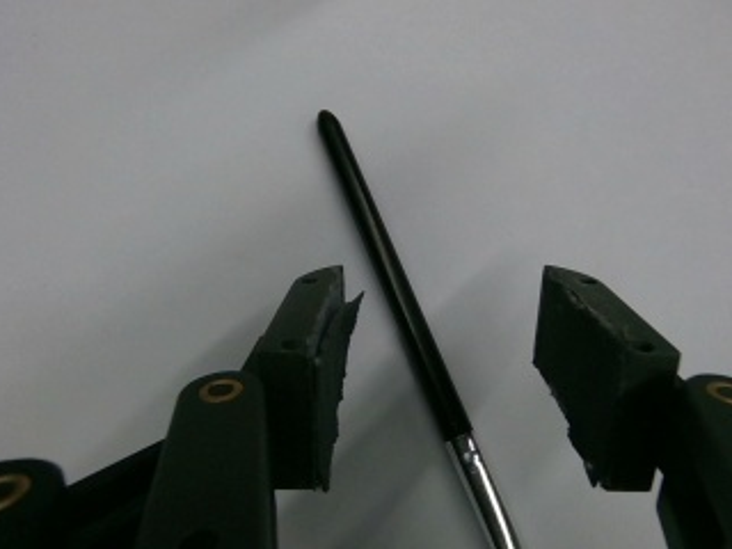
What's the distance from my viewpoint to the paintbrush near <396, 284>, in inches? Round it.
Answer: 5 inches.
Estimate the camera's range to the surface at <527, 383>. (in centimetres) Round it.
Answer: 13 centimetres.
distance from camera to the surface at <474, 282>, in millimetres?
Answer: 139 millimetres.
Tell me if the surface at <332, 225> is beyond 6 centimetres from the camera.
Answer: Yep.
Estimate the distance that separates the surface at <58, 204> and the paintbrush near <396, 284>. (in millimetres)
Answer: 100 millimetres.
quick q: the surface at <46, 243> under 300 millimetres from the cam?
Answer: Yep.
